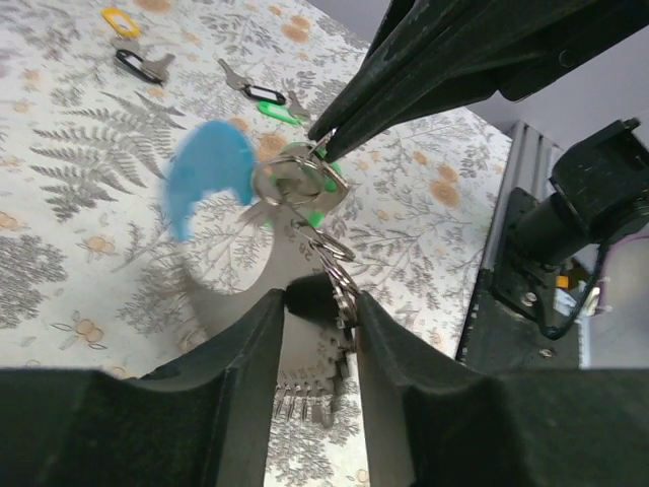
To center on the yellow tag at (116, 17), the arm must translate left.
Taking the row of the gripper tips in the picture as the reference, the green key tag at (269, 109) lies above it.
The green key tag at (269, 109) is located 32 cm from the end effector's fingertips.
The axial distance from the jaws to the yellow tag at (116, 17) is 36 cm.
